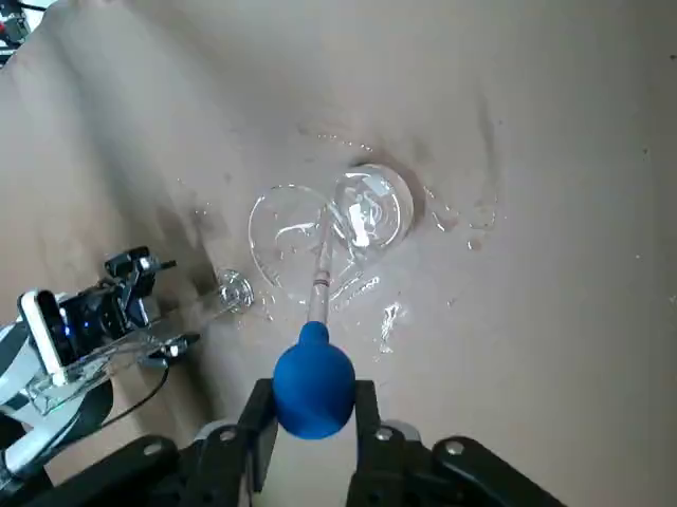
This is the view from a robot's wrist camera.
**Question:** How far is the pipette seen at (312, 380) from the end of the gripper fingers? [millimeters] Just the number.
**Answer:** 24

